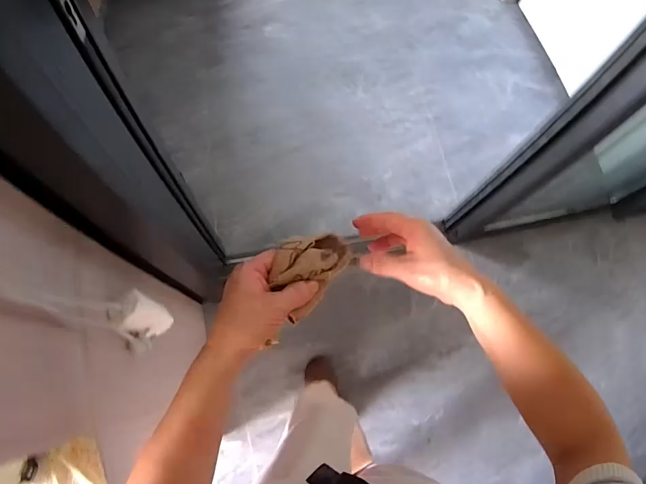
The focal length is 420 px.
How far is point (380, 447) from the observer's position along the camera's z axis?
3.624ft

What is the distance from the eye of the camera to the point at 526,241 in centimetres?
130.1

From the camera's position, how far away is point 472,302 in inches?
14.27

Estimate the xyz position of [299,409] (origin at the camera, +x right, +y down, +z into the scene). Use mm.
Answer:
(-44, 329, 775)

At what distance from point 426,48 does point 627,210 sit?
100.5 centimetres

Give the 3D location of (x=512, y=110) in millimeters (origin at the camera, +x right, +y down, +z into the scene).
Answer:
(708, -480, 1399)

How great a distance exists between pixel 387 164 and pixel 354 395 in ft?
2.402

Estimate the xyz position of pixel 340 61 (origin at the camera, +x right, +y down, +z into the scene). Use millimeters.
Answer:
(66, -655, 1430)

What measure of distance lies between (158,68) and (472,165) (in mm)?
1187

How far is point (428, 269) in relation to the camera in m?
0.373

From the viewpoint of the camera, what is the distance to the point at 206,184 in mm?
1288

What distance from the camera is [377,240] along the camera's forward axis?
46.9 centimetres

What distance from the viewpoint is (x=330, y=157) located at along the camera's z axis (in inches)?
53.03

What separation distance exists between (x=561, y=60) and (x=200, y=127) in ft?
4.595

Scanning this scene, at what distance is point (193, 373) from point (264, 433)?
2.974ft

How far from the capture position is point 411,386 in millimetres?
1210

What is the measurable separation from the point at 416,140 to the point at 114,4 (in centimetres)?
132.8

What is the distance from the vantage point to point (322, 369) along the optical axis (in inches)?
46.01
